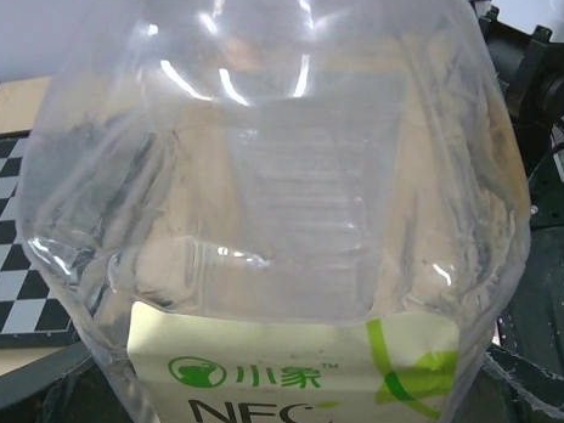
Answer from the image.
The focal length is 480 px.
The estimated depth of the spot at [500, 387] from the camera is 8.2 centimeters.
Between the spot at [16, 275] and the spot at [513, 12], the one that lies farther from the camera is the spot at [16, 275].
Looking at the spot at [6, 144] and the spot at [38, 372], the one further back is the spot at [6, 144].
